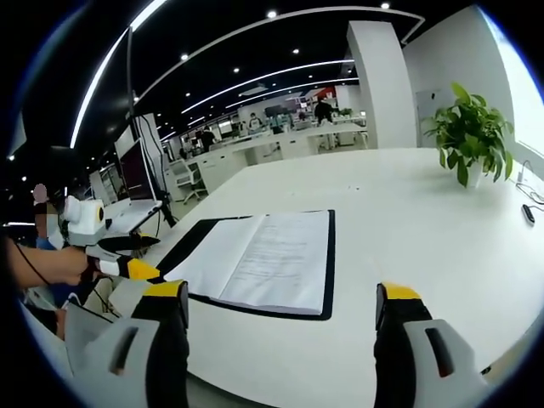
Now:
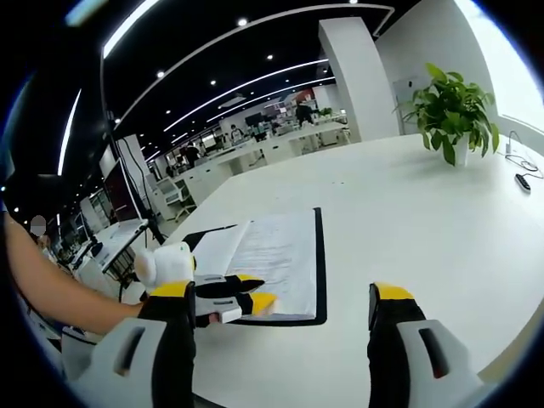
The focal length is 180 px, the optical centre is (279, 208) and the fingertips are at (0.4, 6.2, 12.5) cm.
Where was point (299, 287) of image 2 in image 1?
[309, 283]
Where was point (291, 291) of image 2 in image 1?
[301, 286]
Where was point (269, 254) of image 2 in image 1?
[282, 249]
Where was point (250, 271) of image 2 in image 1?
[262, 263]
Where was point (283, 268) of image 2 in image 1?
[295, 263]
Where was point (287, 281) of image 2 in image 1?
[298, 277]
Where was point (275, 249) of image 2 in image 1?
[289, 245]
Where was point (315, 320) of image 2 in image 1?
[321, 315]
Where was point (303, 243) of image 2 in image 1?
[315, 242]
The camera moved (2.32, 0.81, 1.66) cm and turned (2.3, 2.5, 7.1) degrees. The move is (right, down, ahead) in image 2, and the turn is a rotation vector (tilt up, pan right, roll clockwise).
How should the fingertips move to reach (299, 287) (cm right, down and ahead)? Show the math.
Match in image 1: (309, 283)
Lens distortion: too large to triangulate
Estimated depth ≈ 25.9 cm
Right of the camera ≈ 3.1 cm
Down from the camera ≈ 12.3 cm
From the fingertips = (right, down, depth) - fingertips = (3.1, 12.3, 25.9) - (0.4, 6.2, 12.5) = (2.7, 6.1, 13.4) cm
Is that point where the fingertips would close? no
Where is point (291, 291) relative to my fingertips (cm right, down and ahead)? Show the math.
Match in image 1: (301, 286)
Lens distortion: too large to triangulate
Estimated depth ≈ 25.6 cm
Right of the camera ≈ 1.9 cm
Down from the camera ≈ 12.8 cm
From the fingertips = (right, down, depth) - fingertips = (1.9, 12.8, 25.6) - (0.4, 6.2, 12.5) = (1.5, 6.6, 13.1) cm
Is that point where the fingertips would close? no
